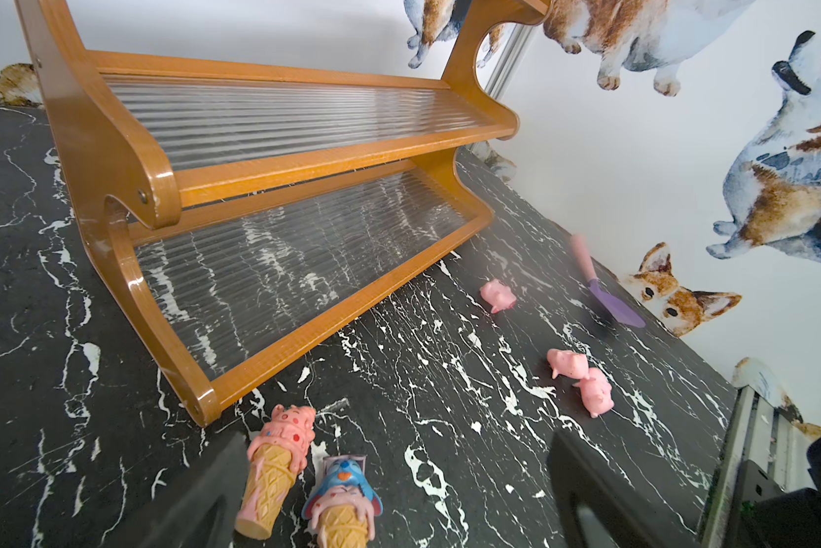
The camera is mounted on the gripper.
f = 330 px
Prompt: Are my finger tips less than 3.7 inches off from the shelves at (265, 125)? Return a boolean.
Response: false

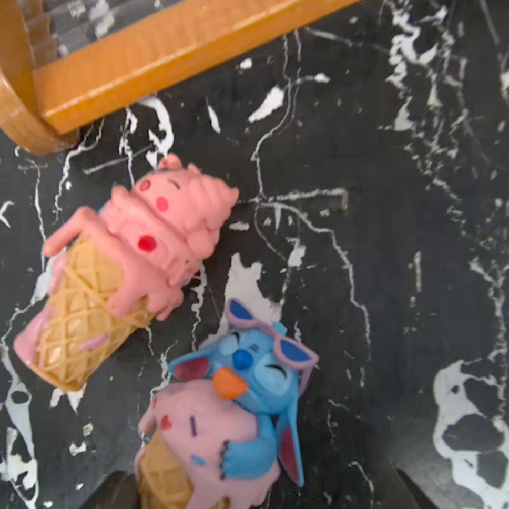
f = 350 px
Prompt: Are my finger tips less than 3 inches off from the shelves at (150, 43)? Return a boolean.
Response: false

